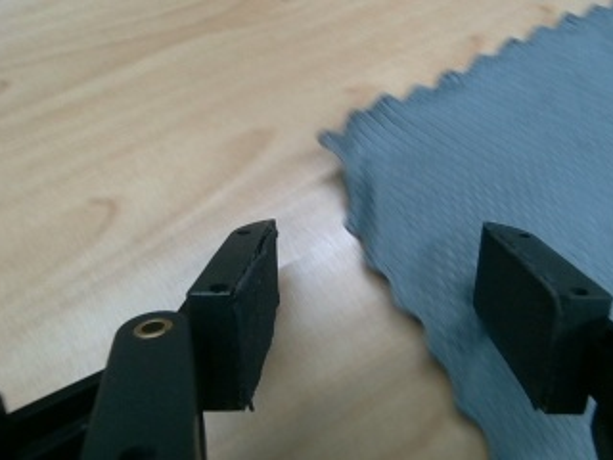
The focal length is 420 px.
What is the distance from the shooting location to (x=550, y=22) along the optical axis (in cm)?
14.7

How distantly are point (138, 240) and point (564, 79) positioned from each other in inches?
5.75

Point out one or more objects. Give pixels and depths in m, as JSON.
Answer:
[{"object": "cloth", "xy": [602, 163], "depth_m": 0.121}]

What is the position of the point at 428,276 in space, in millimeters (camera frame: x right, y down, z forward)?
(33, 13, 109)

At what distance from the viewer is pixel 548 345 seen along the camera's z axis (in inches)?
2.60

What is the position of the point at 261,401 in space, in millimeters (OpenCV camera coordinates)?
(-10, 41, 99)

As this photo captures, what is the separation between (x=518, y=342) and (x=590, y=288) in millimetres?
17

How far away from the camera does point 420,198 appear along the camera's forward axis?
0.12 meters

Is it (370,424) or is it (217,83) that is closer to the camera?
(370,424)

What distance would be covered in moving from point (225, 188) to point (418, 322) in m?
0.07

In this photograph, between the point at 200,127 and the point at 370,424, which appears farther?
the point at 200,127

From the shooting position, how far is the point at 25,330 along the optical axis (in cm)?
11.0

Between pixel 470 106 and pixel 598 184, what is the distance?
0.150 feet

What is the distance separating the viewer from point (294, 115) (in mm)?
135

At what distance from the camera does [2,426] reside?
5.8 centimetres

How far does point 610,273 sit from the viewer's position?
10.6 cm

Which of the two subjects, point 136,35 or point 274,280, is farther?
point 136,35

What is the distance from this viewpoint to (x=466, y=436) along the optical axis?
0.09 metres
